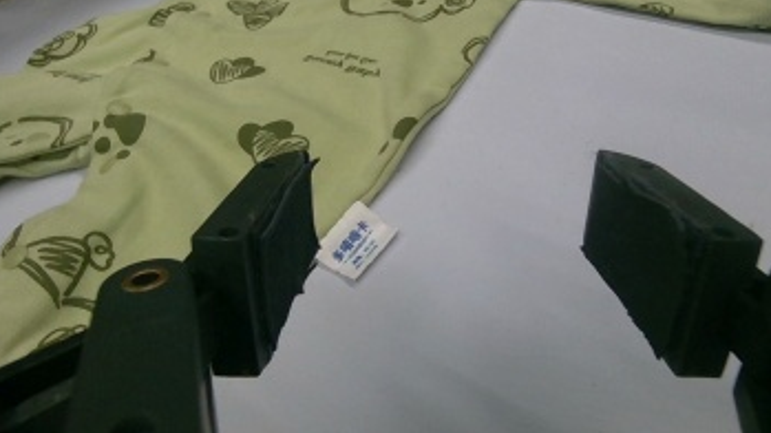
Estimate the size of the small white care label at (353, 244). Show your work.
True span ~ 2.5 cm
Edge pixels: (333, 270), (377, 215)
Span in the image = sqrt((377 - 333)**2 + (270 - 215)**2) = 70 px
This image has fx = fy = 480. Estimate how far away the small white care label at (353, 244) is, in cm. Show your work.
Distance from the camera = focal length * true span / span in the image = 480 * 2.5 / 70 = 17.1 cm
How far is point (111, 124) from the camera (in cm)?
21.1
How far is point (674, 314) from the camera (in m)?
0.074
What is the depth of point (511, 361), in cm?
13.5
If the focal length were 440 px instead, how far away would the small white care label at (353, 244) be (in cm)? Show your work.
Distance from the camera = focal length * true span / span in the image = 440 * 2.5 / 70 = 15.7 cm
